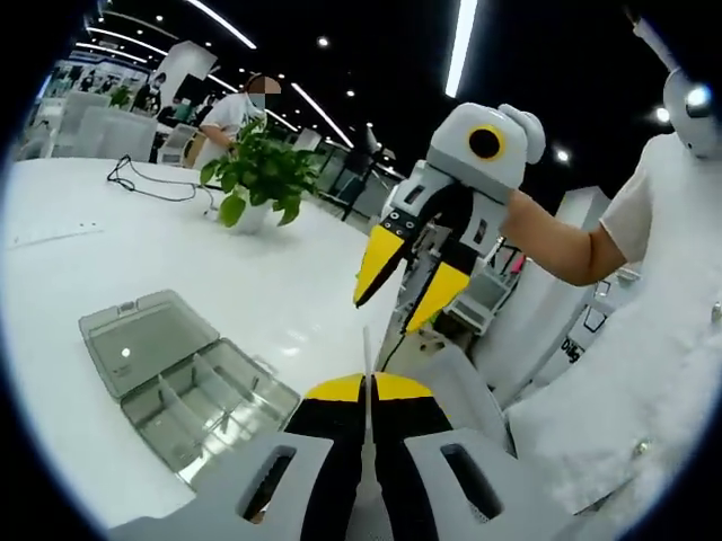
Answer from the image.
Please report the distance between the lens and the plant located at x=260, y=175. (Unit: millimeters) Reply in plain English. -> The plant located at x=260, y=175 lies at roughly 549 mm from the camera.
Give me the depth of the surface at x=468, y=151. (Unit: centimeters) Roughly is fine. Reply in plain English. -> From where the picture was taken, the surface at x=468, y=151 is about 15 cm away.
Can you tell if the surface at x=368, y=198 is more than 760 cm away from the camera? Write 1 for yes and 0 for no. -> 0
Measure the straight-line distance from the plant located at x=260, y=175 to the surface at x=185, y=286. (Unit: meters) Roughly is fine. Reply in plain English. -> distance from the plant located at x=260, y=175 to the surface at x=185, y=286 is roughly 0.37 m
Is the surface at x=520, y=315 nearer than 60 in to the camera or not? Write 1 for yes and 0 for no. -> 0
